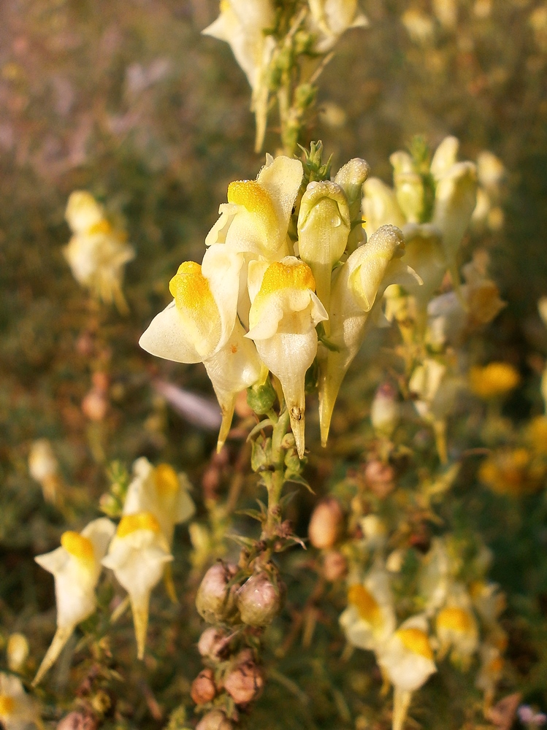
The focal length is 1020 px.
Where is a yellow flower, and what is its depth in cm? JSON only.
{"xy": [357, 309], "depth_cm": 13.5}
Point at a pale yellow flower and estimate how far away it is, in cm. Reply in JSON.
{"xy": [286, 328], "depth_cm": 12.9}
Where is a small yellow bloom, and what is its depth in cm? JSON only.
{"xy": [74, 580], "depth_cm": 16.2}
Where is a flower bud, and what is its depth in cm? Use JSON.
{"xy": [323, 233], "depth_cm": 13.2}
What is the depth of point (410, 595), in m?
0.189
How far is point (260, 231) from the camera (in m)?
0.131
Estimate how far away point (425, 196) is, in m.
0.181
